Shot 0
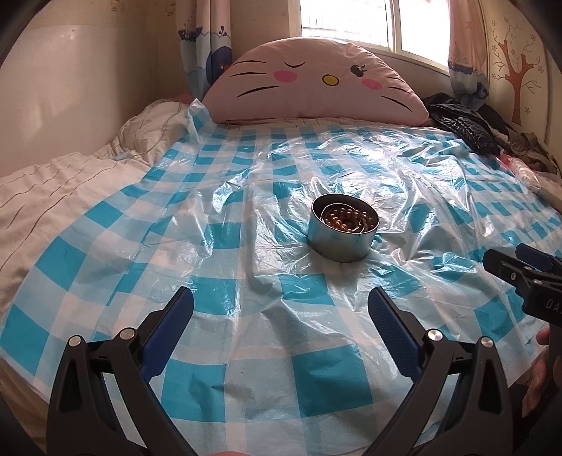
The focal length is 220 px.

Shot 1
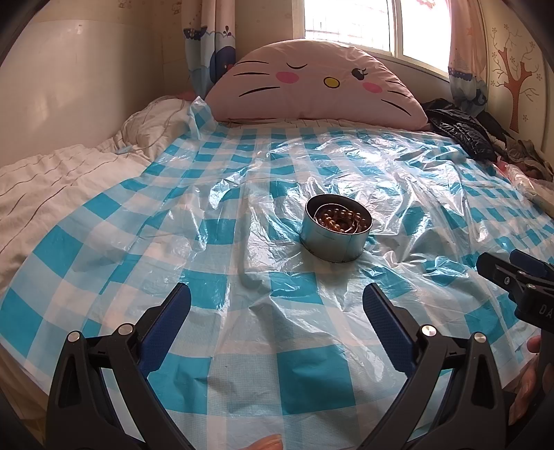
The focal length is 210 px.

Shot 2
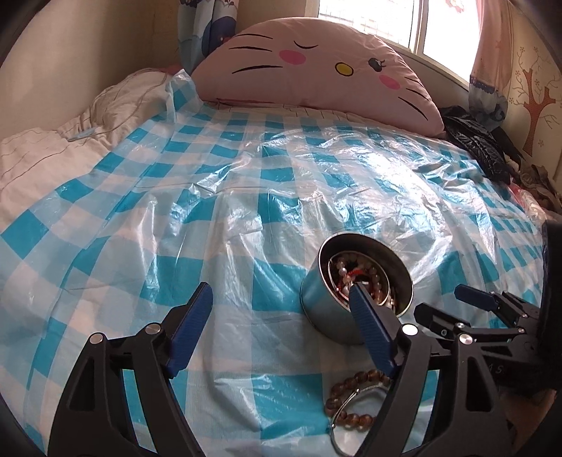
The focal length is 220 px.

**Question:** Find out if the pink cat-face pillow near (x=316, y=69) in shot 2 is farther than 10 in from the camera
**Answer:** Yes

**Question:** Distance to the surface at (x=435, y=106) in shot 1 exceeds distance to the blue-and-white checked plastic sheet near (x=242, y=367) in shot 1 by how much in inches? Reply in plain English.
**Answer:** The surface at (x=435, y=106) in shot 1 sits deeper in the scene than the blue-and-white checked plastic sheet near (x=242, y=367) in shot 1, by 26.8 in.

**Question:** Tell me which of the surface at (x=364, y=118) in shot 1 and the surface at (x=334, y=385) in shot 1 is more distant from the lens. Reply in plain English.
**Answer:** Of the two, the surface at (x=364, y=118) in shot 1 and the surface at (x=334, y=385) in shot 1, the farther is the surface at (x=364, y=118) in shot 1.

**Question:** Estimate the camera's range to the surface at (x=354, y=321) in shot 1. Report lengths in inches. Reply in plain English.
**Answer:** The image puts the surface at (x=354, y=321) in shot 1 at a depth of 7.3 in.

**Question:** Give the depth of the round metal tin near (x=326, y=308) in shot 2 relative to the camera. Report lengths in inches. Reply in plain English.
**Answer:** From where the picture was taken, the round metal tin near (x=326, y=308) in shot 2 is about 6.1 in away.

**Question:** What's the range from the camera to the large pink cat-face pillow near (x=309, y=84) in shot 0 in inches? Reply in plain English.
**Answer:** From the lens, the large pink cat-face pillow near (x=309, y=84) in shot 0 is about 30.4 in away.

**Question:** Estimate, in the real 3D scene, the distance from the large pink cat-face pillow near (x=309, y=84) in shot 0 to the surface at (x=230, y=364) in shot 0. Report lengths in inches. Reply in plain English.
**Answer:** The distance from the large pink cat-face pillow near (x=309, y=84) in shot 0 to the surface at (x=230, y=364) in shot 0 is 38.3 in.

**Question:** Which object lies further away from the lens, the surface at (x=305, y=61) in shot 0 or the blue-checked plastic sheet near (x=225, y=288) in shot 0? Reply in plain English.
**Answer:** Of the surface at (x=305, y=61) in shot 0 and the blue-checked plastic sheet near (x=225, y=288) in shot 0, the camera is farther from the surface at (x=305, y=61) in shot 0.

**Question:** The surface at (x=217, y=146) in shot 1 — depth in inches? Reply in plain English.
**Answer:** The surface at (x=217, y=146) in shot 1 has a depth from the camera of 25.5 in.

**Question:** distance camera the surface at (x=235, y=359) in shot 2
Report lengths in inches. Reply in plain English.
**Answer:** The depth of the surface at (x=235, y=359) in shot 2 is 5.4 in.

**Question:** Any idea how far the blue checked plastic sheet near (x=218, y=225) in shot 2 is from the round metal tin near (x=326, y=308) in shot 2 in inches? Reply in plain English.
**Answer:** The segment joining the blue checked plastic sheet near (x=218, y=225) in shot 2 and the round metal tin near (x=326, y=308) in shot 2 has a length of 5.9 in.

